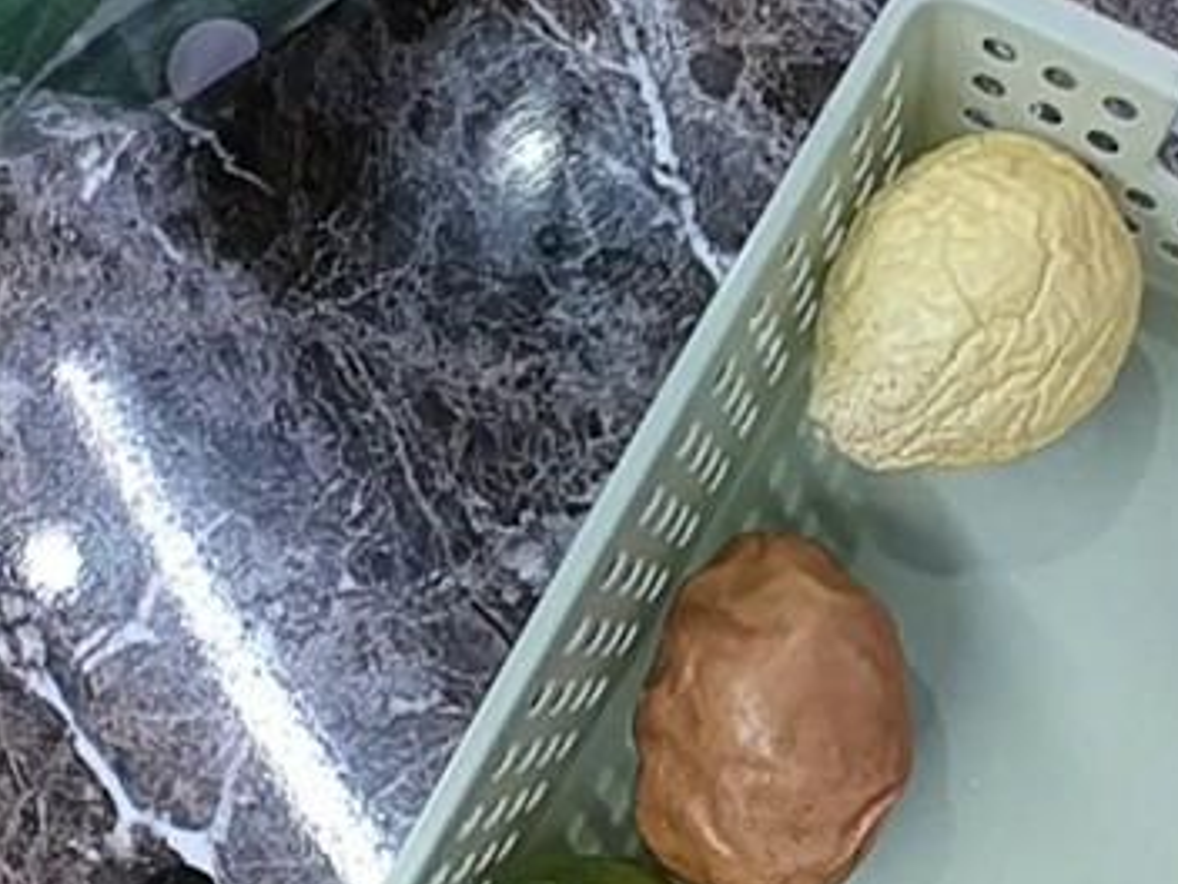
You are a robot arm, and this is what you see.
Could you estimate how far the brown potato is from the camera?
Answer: 0.221 metres
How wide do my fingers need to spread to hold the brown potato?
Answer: 0.058 metres
